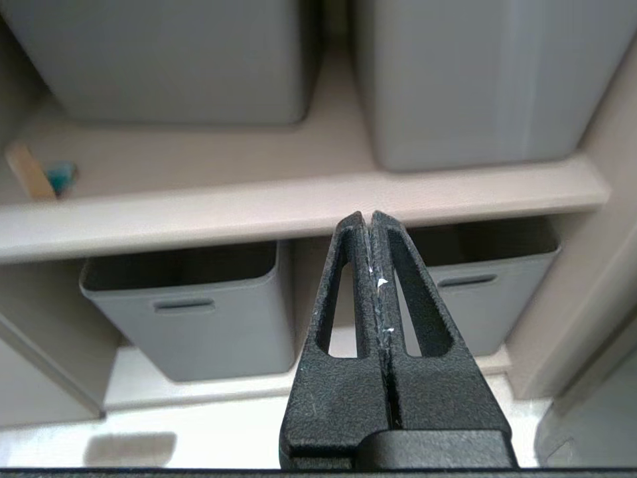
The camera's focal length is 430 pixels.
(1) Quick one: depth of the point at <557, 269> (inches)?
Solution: 22.0 in.
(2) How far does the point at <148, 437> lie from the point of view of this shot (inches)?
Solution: Approximately 28.9 in.
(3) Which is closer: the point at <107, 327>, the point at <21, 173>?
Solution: The nearer one is the point at <21, 173>.
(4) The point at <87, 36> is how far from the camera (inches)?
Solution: The camera is 18.4 in from the point at <87, 36>.
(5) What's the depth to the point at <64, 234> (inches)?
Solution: Estimated at 17.7 in.
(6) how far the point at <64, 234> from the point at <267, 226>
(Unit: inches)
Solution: My estimate is 8.4 in.
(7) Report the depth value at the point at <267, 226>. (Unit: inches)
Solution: The depth is 17.6 in.
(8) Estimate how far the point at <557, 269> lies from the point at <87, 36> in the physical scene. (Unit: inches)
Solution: It's about 25.4 in.
